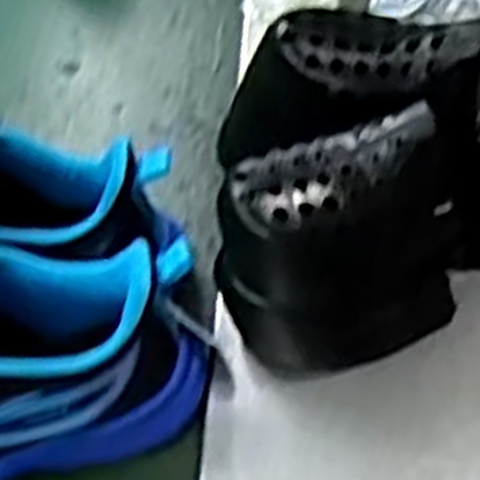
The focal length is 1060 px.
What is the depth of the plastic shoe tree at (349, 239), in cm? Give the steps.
Opposite edges: (336, 133), (336, 372)
Real size ~ 13.2 cm
Apparent size = 372 - 133 = 239 px
Distance = focal length * real size / apparent size = 1060 * 13.2 / 239 = 58.5 cm
